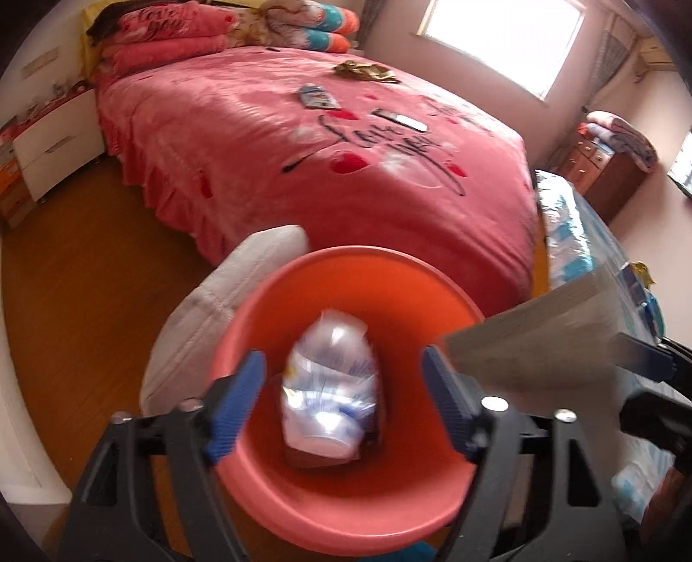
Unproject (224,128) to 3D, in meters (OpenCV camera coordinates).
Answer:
(-0.214, -0.281, 0.390)

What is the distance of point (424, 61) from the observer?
1.918 meters

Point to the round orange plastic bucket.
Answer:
(346, 510)

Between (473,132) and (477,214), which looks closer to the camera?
(477,214)

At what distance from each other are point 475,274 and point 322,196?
21.7cm

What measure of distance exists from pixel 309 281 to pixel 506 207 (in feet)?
1.360

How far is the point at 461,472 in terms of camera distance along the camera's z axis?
146mm

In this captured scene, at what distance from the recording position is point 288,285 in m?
0.180

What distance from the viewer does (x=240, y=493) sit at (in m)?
0.092

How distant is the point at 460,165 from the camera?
459 mm

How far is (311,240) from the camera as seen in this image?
1.144ft

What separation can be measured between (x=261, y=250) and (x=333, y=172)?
0.163 meters

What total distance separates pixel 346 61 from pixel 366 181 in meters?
0.841

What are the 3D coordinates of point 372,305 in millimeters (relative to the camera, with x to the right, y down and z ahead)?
(29, 22, 252)

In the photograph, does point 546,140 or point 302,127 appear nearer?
point 302,127

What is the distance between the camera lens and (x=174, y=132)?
43.0 centimetres

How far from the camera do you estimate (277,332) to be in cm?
19.7

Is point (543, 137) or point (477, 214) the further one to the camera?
point (543, 137)
